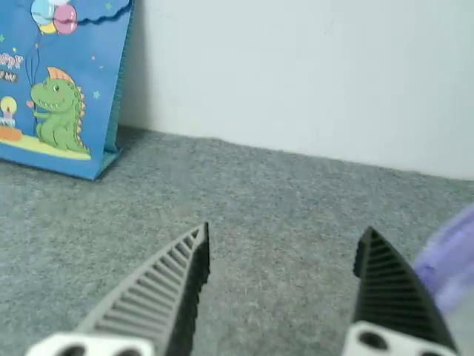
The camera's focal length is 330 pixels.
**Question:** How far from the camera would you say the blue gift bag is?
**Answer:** I'd estimate 42.2 cm.

